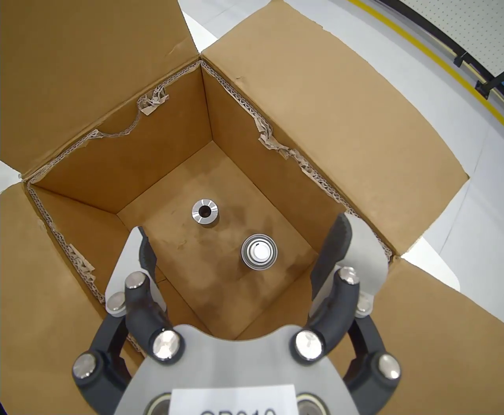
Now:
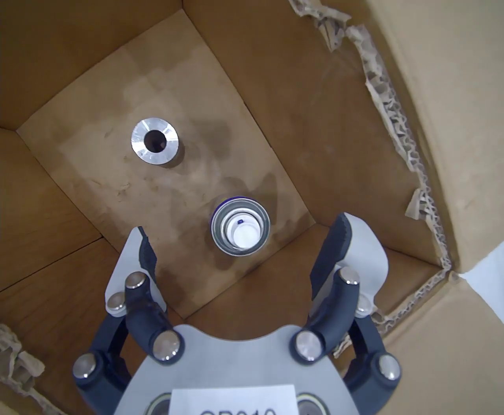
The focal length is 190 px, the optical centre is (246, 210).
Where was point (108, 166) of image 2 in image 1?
[174, 231]
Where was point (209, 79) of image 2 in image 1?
[230, 173]
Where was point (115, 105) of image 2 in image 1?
[178, 195]
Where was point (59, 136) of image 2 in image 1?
[146, 216]
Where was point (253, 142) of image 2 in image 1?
[261, 205]
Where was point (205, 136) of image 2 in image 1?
[230, 205]
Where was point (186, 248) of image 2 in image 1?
[223, 284]
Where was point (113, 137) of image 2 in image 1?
[177, 213]
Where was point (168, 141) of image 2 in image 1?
[212, 211]
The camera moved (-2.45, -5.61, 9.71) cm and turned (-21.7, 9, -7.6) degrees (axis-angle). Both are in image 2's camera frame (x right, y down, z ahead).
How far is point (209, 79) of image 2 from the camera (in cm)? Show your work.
Match in image 1: (230, 173)
Lens distortion: too large to triangulate
Depth by eye ≈ 20.1 cm
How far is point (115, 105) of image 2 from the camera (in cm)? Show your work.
Match in image 1: (178, 195)
Lens distortion: too large to triangulate
Depth by eye ≈ 19.0 cm
